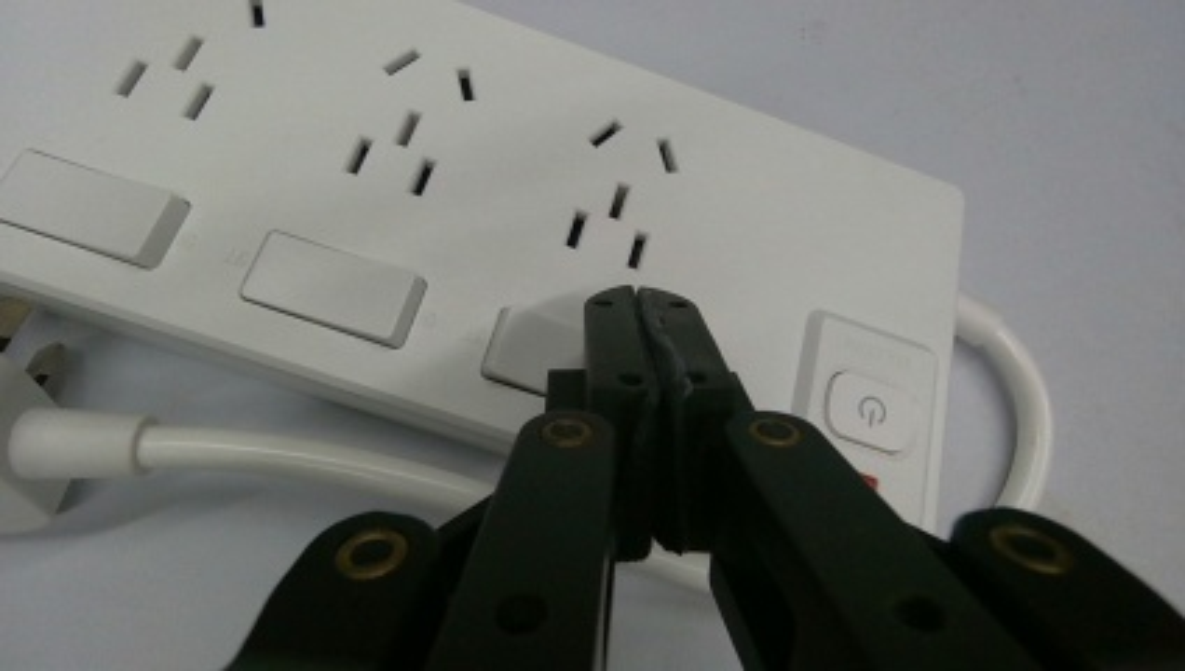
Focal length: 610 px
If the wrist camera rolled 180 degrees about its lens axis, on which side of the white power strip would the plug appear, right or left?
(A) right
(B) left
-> A
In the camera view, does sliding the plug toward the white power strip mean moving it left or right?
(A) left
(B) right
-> B
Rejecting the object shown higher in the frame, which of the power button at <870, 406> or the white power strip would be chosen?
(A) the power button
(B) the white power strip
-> A
